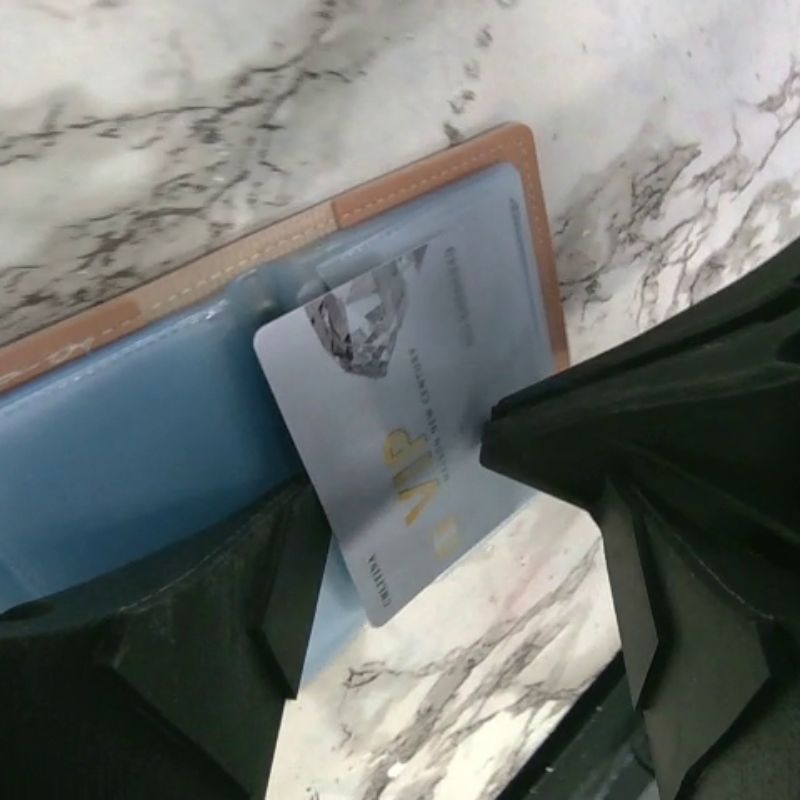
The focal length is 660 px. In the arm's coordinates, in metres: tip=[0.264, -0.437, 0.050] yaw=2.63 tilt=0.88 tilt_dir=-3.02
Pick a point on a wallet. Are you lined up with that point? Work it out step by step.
Wallet: at (120, 429)
Going straight down, the gripper lands at: (429, 471)
Offset right in the picture ≈ -0.059 m
Offset up in the picture ≈ 0.026 m
Picture right, in the arm's axes = (cos(yaw), sin(yaw)) = (cos(2.63), sin(2.63)) = (-0.872, 0.490)
Picture up, in the arm's axes = (-sin(yaw), cos(yaw)) = (-0.490, -0.872)
Move = offset right × picture right + offset up × picture up = -0.059 × (-0.872, 0.490) + 0.026 × (-0.490, -0.872) = (0.039, -0.052) m
New position = tip + move = (0.264, -0.437) + (0.039, -0.052) = (0.303, -0.489) m
Length of the move = √(0.039² + (-0.052)²) = 0.065 m
Lined up (within 0.02 m)? 0.065 ≥ 0.02, so no
